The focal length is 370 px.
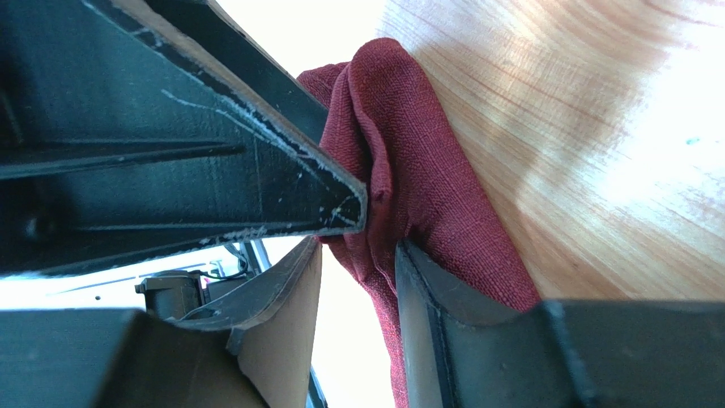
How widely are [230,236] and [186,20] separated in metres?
0.077

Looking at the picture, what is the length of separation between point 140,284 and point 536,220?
0.419 meters

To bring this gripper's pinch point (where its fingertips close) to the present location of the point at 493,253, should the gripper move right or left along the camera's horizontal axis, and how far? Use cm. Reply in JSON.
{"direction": "right", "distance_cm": 4.4}

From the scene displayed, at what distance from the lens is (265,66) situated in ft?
0.412

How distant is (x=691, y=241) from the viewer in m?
0.079

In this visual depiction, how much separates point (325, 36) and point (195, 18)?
124 mm

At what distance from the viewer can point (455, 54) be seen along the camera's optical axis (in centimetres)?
13.4

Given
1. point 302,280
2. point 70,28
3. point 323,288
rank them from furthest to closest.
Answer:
point 323,288, point 302,280, point 70,28

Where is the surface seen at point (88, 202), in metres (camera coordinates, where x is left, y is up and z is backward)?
(0.063, 0.000, -0.084)

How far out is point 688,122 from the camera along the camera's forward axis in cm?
7.7

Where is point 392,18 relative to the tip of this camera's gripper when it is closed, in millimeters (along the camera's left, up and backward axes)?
(-16, 101, -15)

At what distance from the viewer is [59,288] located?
13.94 inches

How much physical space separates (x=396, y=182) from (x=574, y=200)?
5.9cm

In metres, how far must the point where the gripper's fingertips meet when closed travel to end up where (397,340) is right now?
0.047

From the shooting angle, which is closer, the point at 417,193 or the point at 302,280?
the point at 302,280

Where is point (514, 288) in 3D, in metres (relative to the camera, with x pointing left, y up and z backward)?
(-0.049, -0.027, -0.113)

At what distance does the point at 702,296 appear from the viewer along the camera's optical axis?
0.259ft

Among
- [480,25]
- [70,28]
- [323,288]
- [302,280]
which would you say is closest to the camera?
[70,28]

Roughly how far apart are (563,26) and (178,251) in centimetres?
11.5

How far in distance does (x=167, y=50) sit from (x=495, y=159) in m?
0.100

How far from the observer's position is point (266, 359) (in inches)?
2.51

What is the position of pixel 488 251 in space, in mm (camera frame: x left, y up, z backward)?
(-42, -16, -117)

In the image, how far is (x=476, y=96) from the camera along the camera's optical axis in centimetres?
12.8

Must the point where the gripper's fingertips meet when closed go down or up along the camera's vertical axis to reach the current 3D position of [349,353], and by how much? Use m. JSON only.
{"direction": "down", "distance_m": 0.091}

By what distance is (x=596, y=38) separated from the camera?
0.298 ft

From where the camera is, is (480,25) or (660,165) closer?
(660,165)

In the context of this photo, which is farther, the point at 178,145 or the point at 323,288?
the point at 323,288
